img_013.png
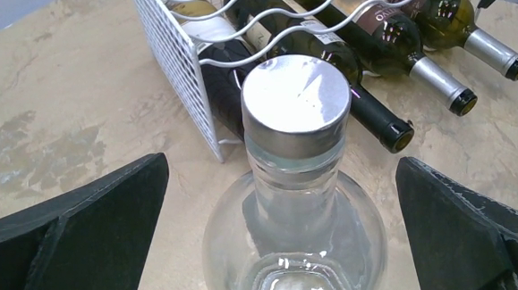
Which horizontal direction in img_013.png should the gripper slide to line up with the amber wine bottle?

right

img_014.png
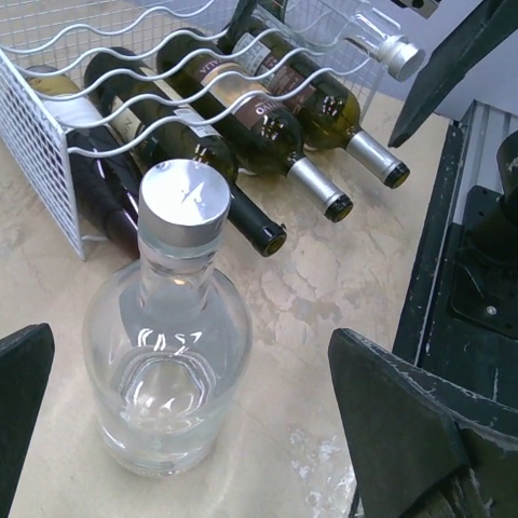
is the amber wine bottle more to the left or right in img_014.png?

left

